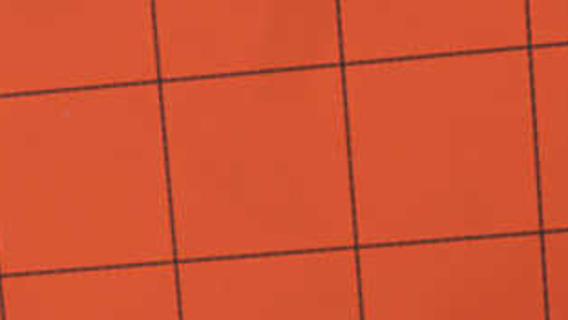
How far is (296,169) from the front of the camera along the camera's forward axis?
0.139 m

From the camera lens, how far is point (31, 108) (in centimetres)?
13.6

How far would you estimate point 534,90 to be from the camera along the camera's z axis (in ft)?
0.468

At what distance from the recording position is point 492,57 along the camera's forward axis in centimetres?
14.2
